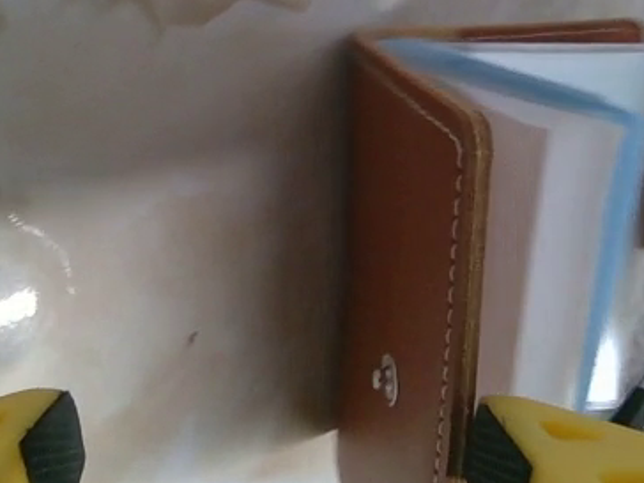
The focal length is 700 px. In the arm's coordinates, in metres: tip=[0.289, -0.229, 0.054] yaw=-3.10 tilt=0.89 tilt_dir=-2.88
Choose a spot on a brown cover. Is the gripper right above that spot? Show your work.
Brown cover: at (418, 144)
Spot straight below the gripper: (107, 337)
Error right in the image ≈ 0.036 m
Error up in the image ≈ 0.033 m
Image right, in the arm's axes = (cos(yaw), sin(yaw)) = (cos(-3.10), sin(-3.10)) = (-0.999, -0.042)
Image up, in the arm's axes = (-sin(yaw), cos(yaw)) = (0.042, -0.999)
Move = error right × image right + error up × image up = 0.036 × (-0.999, -0.042) + 0.033 × (0.042, -0.999) = (-0.035, -0.034) m
Target = tip + move = (0.289, -0.229) + (-0.035, -0.034) = (0.254, -0.263) m
Length of the move = √((-0.035)² + (-0.034)²) = 0.049 m
Lined up (within 0.02 m)? 0.049 ≥ 0.02, so no
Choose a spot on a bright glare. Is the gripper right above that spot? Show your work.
Bright glare: at (2, 312)
Spot straight below the gripper: (107, 337)
Error right in the image ≈ -0.018 m
Error up in the image ≈ 0.012 m
Image right, in the arm's axes = (cos(yaw), sin(yaw)) = (cos(-3.10), sin(-3.10)) = (-0.999, -0.042)
Image up, in the arm's axes = (-sin(yaw), cos(yaw)) = (0.042, -0.999)
Move = error right × image right + error up × image up = -0.018 × (-0.999, -0.042) + 0.012 × (0.042, -0.999) = (0.018, -0.011) m
Target = tip + move = (0.289, -0.229) + (0.018, -0.011) = (0.307, -0.240) m
Length of the move = √(0.018² + (-0.011)²) = 0.021 m
Lined up (within 0.02 m)? 0.021 ≥ 0.02, so no
